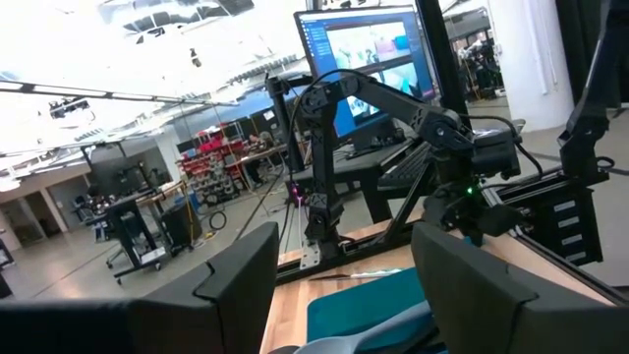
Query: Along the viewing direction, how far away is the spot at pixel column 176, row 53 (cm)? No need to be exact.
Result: 491 centimetres
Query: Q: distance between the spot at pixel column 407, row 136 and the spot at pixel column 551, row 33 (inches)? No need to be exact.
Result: 146 inches
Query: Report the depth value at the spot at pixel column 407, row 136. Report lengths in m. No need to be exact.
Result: 1.28 metres
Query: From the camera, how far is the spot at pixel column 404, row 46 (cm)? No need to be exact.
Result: 130 centimetres
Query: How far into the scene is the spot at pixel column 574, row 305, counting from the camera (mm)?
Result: 55 millimetres
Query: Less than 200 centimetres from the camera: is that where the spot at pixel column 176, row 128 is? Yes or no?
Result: no
